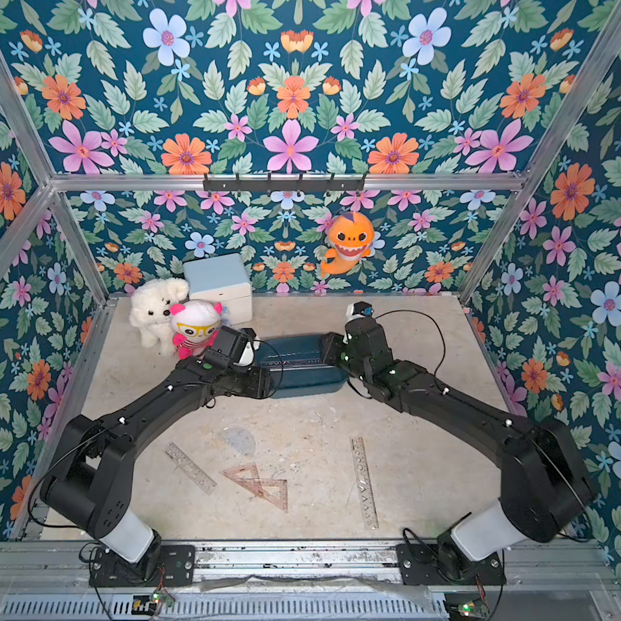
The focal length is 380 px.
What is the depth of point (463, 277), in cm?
121.9
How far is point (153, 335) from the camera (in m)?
1.060
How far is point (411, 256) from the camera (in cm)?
116.0
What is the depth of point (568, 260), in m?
0.852
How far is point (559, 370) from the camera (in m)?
0.887
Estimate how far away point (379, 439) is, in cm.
92.2
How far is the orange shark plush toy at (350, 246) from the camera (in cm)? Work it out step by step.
Physical span ≈ 10.8 cm
Endpoints: (330, 242), (370, 249)
Span in pixels = sqrt((370 - 330)^2 + (249 - 242)^2) = 41 px
Depth = focal length * physical span / span in pixels = 380 * 10.8 / 41 = 100.1 cm
